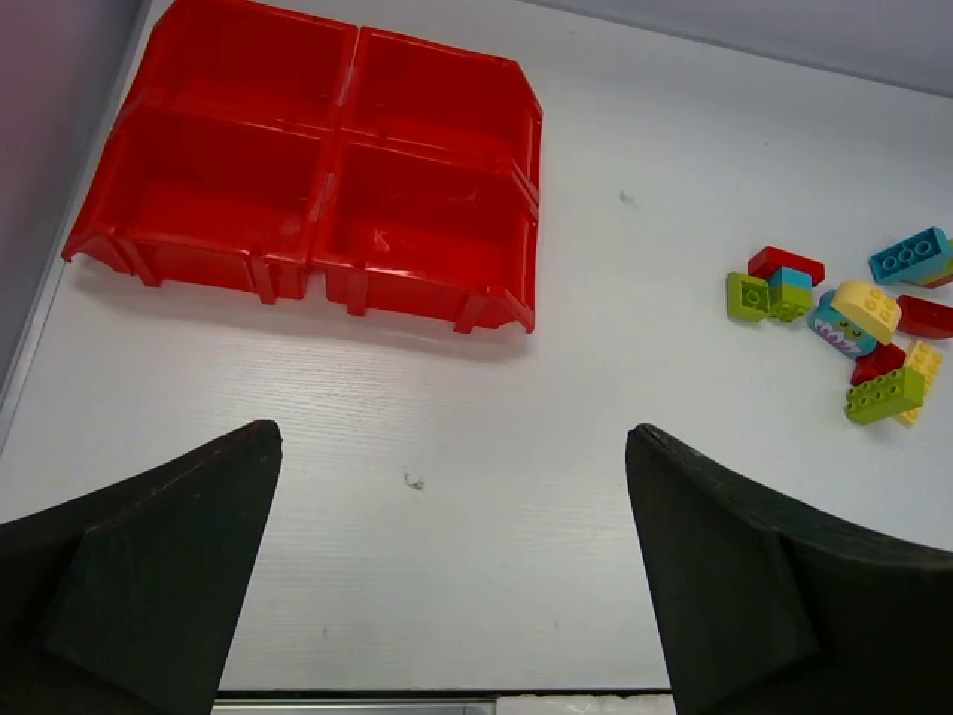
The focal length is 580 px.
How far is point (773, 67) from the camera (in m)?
0.706
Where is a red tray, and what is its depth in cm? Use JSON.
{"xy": [256, 170], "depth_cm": 46.4}
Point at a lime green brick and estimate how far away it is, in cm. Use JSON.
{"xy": [792, 301], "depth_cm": 53.9}
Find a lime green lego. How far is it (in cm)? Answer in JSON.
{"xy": [895, 393], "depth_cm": 49.3}
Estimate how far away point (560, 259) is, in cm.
53.9
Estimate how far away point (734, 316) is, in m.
0.556
